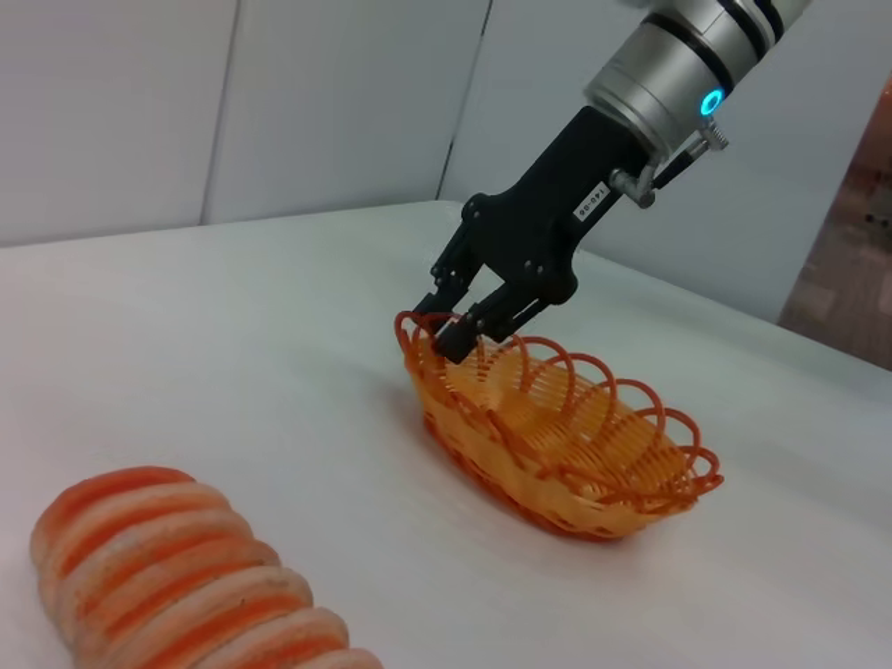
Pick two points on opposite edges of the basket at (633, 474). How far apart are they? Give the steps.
Physical size ≈ 14.9 cm
Edges: (404, 353), (690, 508)
Apparent size = √((690 − 404)² + (508 − 353)²) = 325 px
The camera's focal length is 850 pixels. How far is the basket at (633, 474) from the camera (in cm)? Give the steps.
Depth = focal length × physical size ÷ apparent size = 850 × 14.9 ÷ 325 = 39.0 cm
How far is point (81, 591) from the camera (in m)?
0.22
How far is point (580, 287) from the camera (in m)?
0.74
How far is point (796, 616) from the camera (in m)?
0.36
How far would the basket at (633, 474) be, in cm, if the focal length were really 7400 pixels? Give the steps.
Depth = focal length × physical size ÷ apparent size = 7400 × 14.9 ÷ 325 = 339.3 cm
